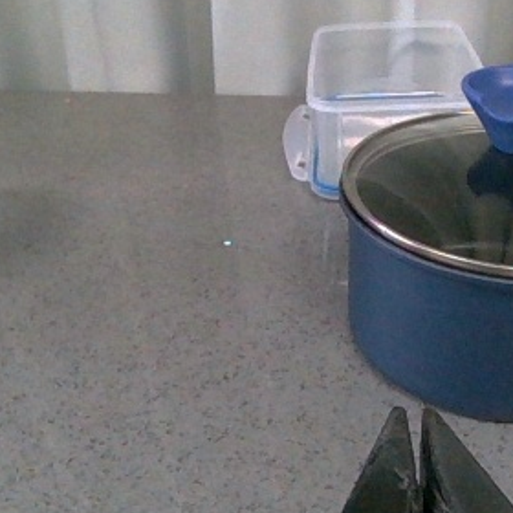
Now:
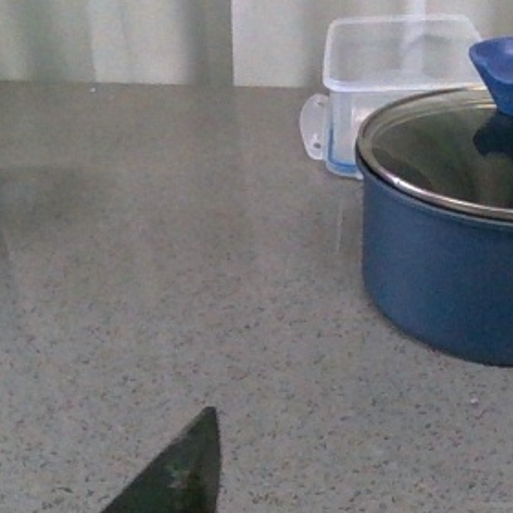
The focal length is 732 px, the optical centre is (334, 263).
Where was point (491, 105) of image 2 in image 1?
[485, 135]
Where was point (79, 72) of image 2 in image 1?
[54, 80]
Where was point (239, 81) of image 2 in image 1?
[220, 89]
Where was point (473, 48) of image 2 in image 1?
[466, 79]
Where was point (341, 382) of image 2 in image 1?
[326, 443]
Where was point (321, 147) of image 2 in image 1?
[306, 167]
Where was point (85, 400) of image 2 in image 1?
[49, 468]
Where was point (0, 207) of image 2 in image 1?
out of view
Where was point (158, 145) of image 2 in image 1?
[134, 163]
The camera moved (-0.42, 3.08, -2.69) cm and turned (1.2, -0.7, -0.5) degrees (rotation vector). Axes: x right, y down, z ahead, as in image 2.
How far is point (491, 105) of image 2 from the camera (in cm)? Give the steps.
Match in image 1: (485, 135)
Lens distortion: small
With the camera's turn undone = (485, 135) rotated by (-1.2, 0.7, 0.5) degrees = (495, 152)
Disparity in y = 152 - 105 = 47 px
Pixels from centre = 152 - 263 = -111 px
Depth = (focal length * move down - pixels from centre * move ahead) / disparity = (732 * 3.08 - (-111) * (-2.69)) / 47 = (2254.56 - 298.59) / 47 = 1955.97 / 47 = 41.6 cm
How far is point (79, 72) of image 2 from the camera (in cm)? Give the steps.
Match in image 1: (54, 80)
Lens distortion: small
With the camera's turn undone = (54, 80) rotated by (-1.2, 0.7, 0.5) degrees = (67, 95)
Disparity in y = 95 - 72 = 23 px
Pixels from centre = 95 - 263 = -168 px
Depth = (focal length * move down - pixels from centre * move ahead) / disparity = (732 * 3.08 - (-168) * (-2.69)) / 23 = (2254.56 - 451.92) / 23 = 1802.64 / 23 = 78.4 cm
